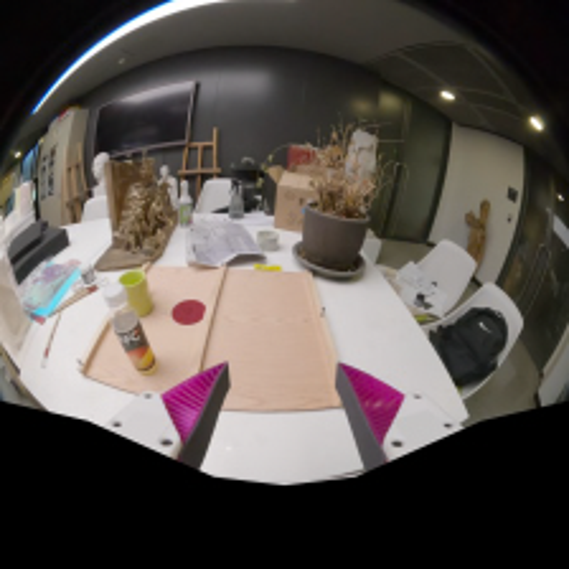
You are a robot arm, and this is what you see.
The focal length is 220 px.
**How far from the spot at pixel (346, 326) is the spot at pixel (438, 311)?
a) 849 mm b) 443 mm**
a

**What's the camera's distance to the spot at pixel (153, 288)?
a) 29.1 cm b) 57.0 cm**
b

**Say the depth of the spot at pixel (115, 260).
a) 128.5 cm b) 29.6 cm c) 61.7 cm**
c

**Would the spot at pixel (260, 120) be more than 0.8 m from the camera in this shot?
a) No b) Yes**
b

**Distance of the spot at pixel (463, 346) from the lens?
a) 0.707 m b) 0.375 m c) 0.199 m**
a

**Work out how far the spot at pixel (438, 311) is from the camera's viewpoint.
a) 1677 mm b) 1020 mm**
b

